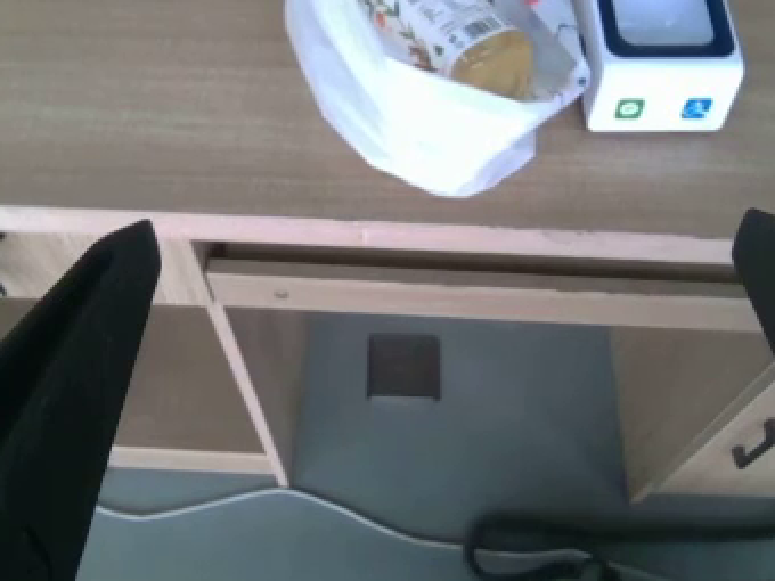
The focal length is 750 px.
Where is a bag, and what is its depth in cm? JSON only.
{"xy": [436, 133], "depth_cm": 41.5}
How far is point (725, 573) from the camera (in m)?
1.058
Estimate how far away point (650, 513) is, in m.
1.097
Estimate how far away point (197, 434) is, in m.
1.016
